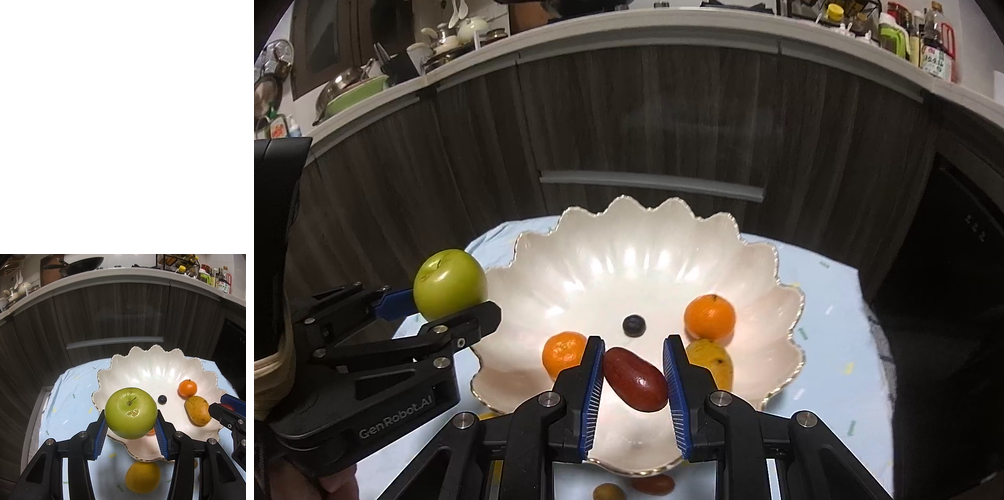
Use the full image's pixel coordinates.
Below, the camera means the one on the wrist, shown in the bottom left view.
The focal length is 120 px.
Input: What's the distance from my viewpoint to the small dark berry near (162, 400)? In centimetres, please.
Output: About 24.1 centimetres.
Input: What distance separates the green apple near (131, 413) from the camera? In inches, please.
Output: Estimated at 3.3 inches.
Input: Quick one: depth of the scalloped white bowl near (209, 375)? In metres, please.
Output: The scalloped white bowl near (209, 375) sits about 0.231 metres away.
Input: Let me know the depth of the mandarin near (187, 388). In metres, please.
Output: Approximately 0.233 metres.
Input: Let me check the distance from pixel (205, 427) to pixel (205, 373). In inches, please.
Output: That's roughly 5.4 inches.
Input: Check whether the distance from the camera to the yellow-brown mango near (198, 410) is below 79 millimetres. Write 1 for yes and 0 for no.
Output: 0
